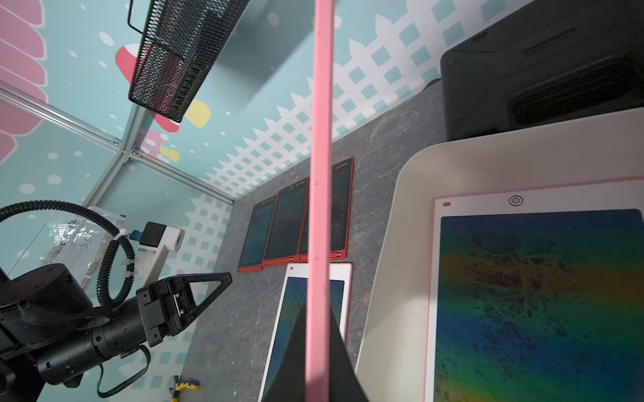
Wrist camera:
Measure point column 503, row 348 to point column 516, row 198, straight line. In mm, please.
159 millimeters
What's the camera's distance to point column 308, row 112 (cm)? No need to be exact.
60 centimeters
